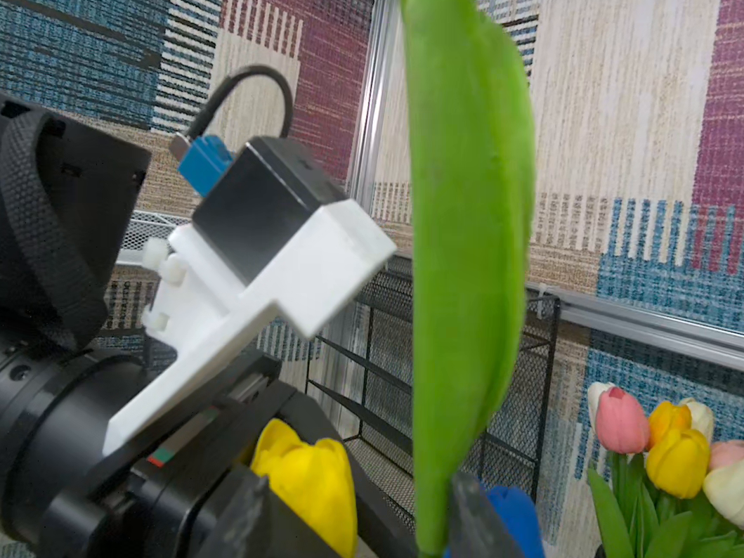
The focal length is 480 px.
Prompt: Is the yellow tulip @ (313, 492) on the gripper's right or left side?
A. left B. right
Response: A.

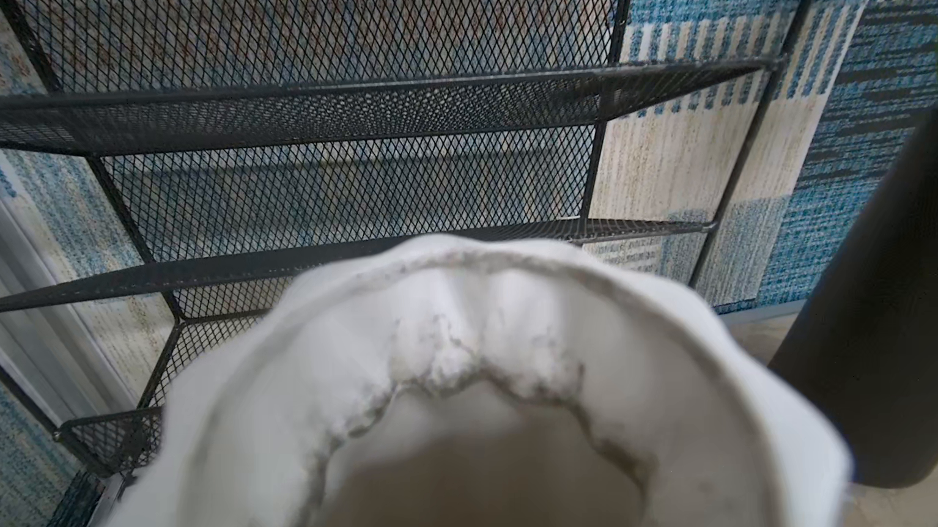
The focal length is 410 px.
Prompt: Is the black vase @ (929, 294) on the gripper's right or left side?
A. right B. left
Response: A.

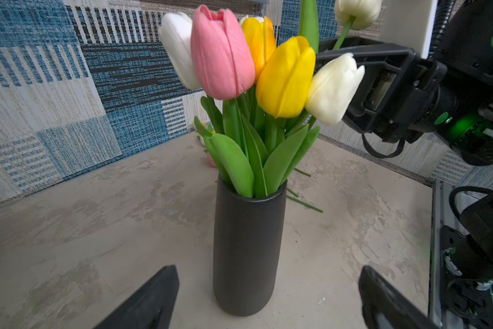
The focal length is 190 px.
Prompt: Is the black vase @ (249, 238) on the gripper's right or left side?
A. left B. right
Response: A.

